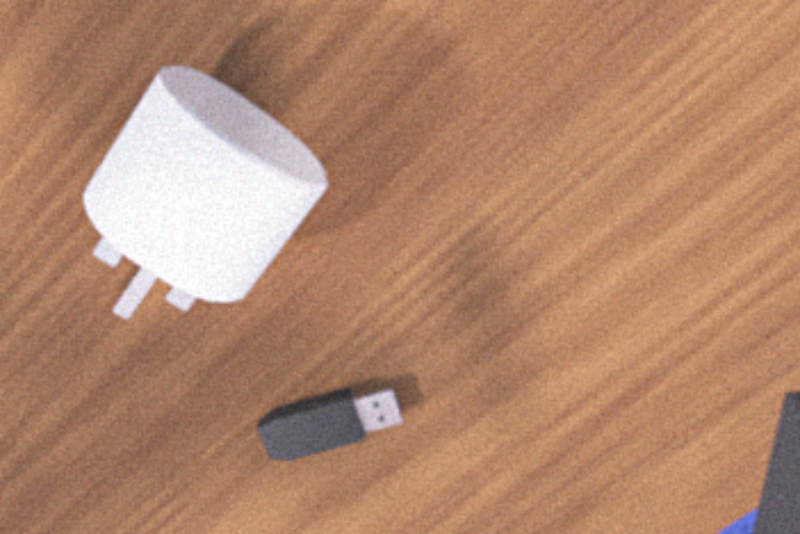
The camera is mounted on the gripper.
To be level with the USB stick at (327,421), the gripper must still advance 12.1 cm.
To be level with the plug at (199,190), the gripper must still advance 9.0 cm.
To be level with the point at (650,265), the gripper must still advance 12.9 cm.
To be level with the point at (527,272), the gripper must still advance 12.9 cm.
